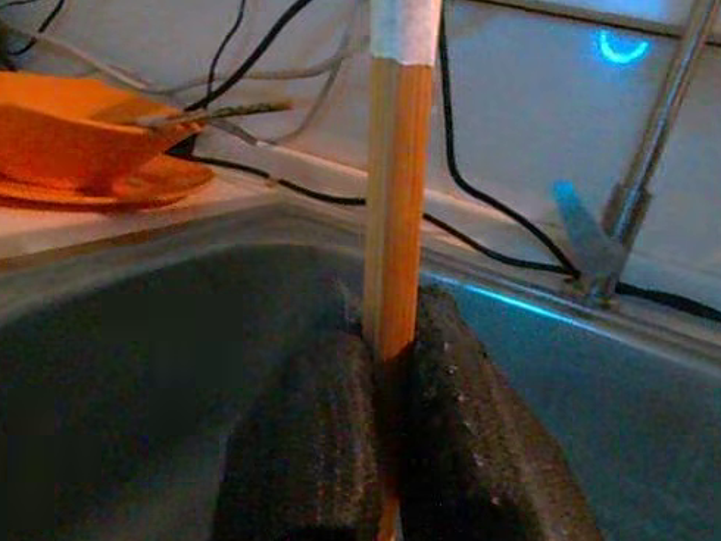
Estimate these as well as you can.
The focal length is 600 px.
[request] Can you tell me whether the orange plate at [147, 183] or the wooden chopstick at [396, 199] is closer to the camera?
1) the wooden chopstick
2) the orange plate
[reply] 1) the wooden chopstick
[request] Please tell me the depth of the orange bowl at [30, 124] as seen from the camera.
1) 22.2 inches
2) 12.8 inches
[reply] 2) 12.8 inches
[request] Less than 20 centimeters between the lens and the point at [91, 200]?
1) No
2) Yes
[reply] 1) No
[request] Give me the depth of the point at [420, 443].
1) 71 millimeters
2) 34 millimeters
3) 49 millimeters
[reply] 1) 71 millimeters
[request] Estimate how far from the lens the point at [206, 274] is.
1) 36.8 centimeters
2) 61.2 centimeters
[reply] 1) 36.8 centimeters
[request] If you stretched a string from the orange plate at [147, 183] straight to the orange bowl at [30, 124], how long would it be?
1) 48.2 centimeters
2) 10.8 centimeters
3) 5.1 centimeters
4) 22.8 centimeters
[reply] 2) 10.8 centimeters
